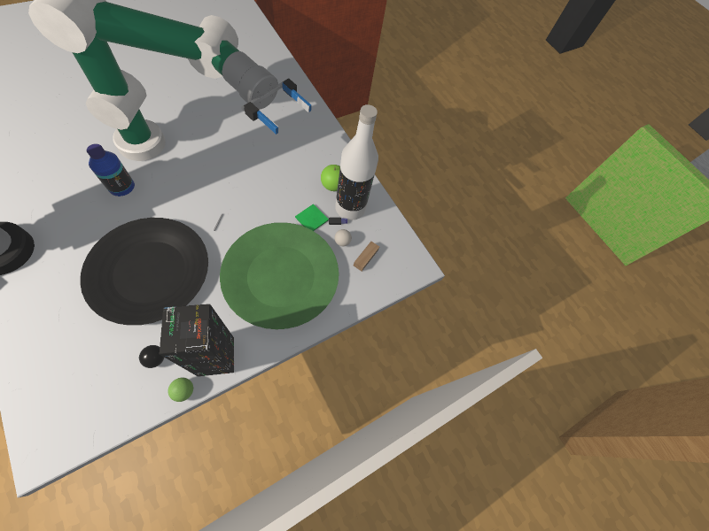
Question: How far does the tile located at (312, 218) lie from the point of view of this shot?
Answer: 88.9 cm.

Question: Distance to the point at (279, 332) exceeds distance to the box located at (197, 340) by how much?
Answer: 23.0 cm.

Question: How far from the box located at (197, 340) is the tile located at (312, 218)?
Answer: 43.4 cm.

